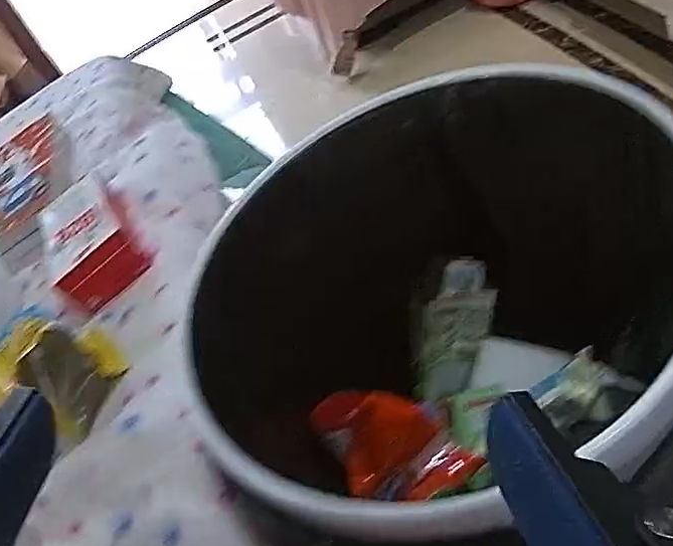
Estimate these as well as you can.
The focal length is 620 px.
The straight-line distance between point (587, 275) and the trash bin at (465, 302) is 2.6 in.
Ranking the orange-red snack bag at (384, 442) and the trash bin at (465, 302) by depth, the farther comes out as the trash bin.
Seen from the camera, point (587, 275) lies at a depth of 11.0 in.
Between the orange-red snack bag at (384, 442) and point (43, 54), the distance is 94.9 in.
Point (570, 471) lies at roughly 3.4 in from the camera.
The depth of point (478, 193) is 11.9 in.
Along the camera's viewing axis, point (378, 238) is 12.3 in out.
Of the two, point (362, 177) and point (43, 54), the farther is point (43, 54).
